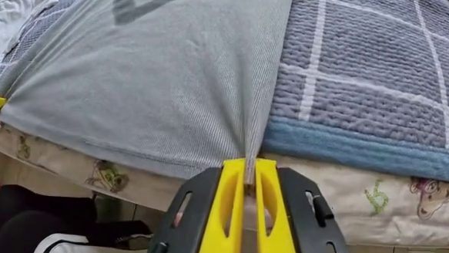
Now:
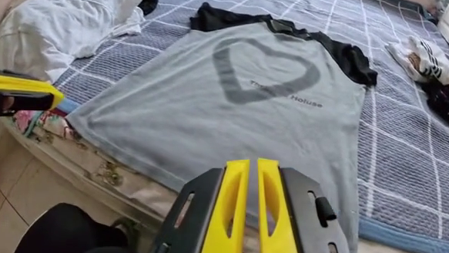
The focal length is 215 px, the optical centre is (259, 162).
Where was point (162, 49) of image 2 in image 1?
[69, 6]
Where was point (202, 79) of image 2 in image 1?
[97, 14]
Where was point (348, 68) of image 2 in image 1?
out of view
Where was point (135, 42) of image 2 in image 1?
[51, 11]
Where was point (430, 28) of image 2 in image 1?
out of view
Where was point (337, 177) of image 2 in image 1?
[242, 64]
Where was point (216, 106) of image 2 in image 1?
[103, 35]
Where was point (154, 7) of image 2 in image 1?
out of view
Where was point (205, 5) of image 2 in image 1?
out of view
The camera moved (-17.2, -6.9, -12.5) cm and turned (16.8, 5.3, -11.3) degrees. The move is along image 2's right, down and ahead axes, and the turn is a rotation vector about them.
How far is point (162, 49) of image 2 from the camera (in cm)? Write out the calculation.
Same point in image 1: (69, 6)
Lens distortion: too large to triangulate
Depth ≈ 53.7 cm
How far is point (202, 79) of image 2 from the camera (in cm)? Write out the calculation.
Same point in image 1: (97, 14)
Lens distortion: too large to triangulate
Depth ≈ 48.4 cm
